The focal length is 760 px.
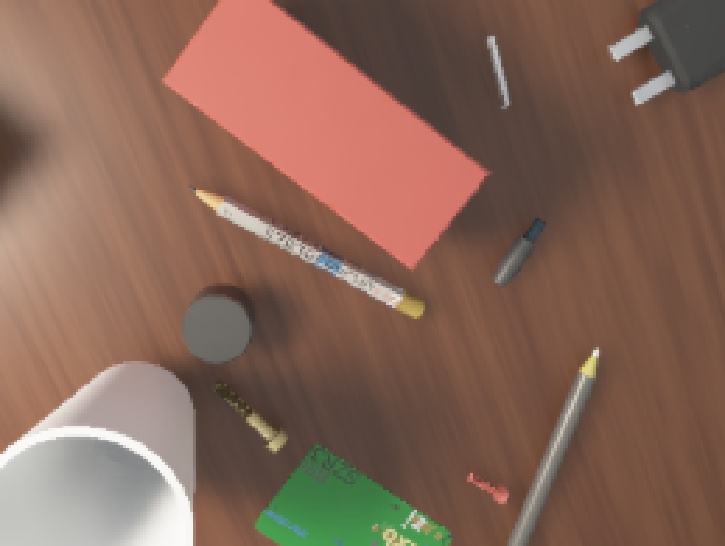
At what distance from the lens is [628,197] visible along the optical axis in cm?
36.5

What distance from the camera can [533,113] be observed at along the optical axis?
1.156ft

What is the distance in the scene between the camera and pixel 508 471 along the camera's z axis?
0.387 m

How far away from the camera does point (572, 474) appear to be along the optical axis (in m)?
0.391

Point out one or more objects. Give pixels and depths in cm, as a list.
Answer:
- plug (519, 253): 35.6 cm
- block (326, 124): 27.8 cm
- cup (93, 502): 32.9 cm
- pencil (314, 253): 34.6 cm
- cylinder (219, 323): 33.1 cm
- bolt (253, 418): 35.9 cm

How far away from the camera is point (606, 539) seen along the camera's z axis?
400 mm
